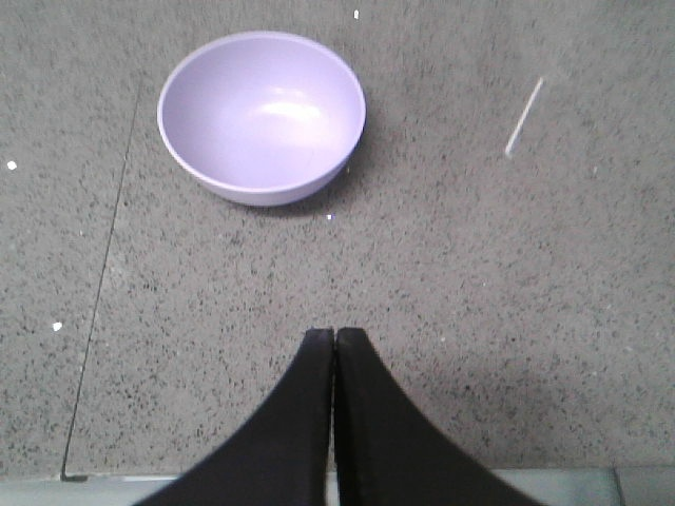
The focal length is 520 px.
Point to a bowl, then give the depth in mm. column 262, row 117, 390 millimetres
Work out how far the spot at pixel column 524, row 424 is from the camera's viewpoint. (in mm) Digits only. 311
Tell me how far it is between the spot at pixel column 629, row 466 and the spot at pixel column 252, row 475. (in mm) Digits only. 318
